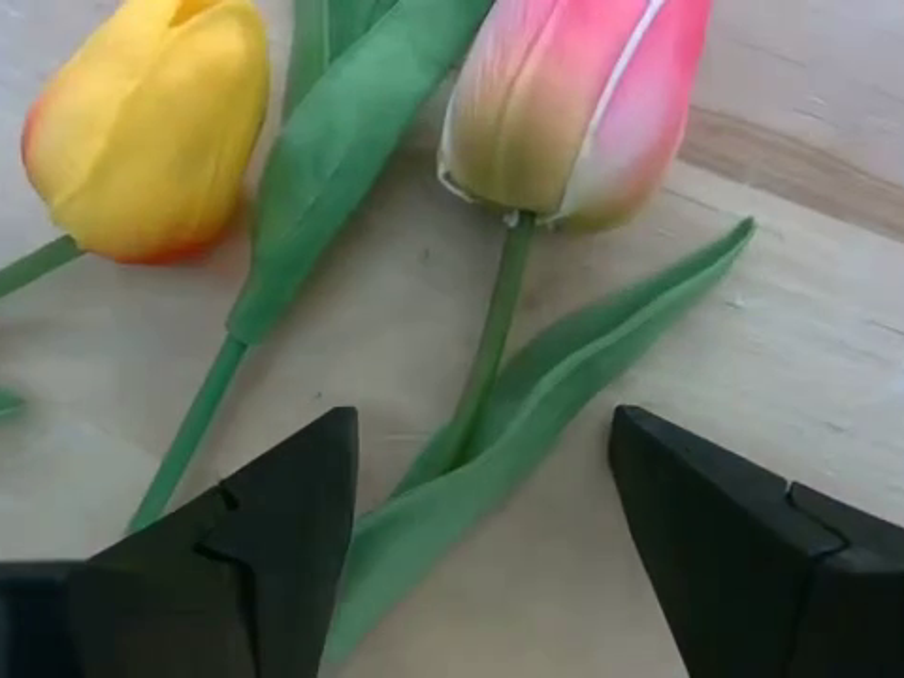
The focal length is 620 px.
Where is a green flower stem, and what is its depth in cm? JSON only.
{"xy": [59, 253], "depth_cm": 11.2}
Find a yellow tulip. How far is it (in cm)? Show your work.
Position in the image: (147, 115)
Edges: (23, 131), (257, 131)
Size in pixels = 257 - 23 = 234 px
Real size: about 3.6 cm
Distance from the camera = focal length * real size / size in pixels = 620 * 3.6 / 234 = 9.5 cm
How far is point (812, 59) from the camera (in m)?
0.11
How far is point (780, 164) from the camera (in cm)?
10.8
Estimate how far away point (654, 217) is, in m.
0.11
